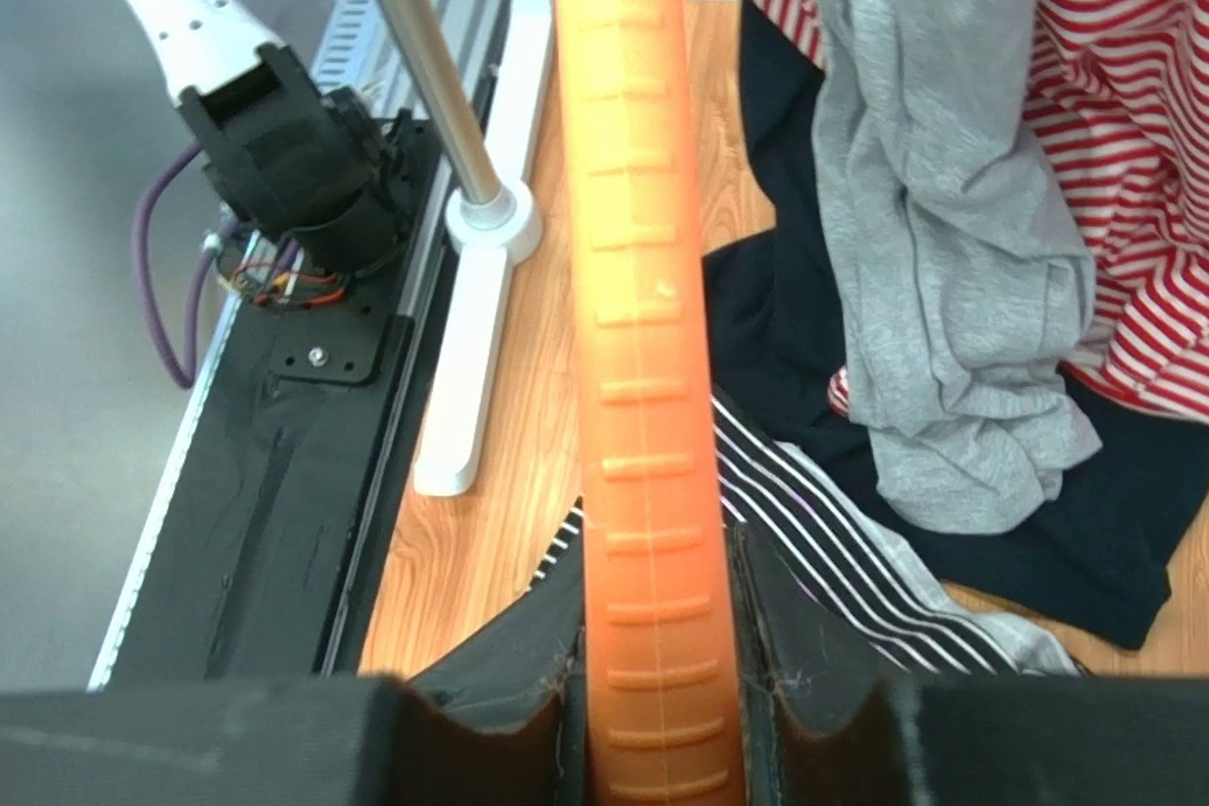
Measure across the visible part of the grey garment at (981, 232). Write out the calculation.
Physical size ~ 11.8 cm
Edge pixels: (830, 255), (1071, 219)
Size in pixels = sqrt((1071 - 830)**2 + (255 - 219)**2) = 244 px
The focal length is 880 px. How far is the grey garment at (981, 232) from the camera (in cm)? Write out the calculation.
Depth = focal length * physical size / size in pixels = 880 * 11.8 / 244 = 42.6 cm
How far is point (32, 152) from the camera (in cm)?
64.8
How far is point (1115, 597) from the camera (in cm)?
44.5
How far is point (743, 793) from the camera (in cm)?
8.5
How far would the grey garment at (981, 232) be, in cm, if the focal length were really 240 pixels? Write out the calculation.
Depth = focal length * physical size / size in pixels = 240 * 11.8 / 244 = 11.6 cm
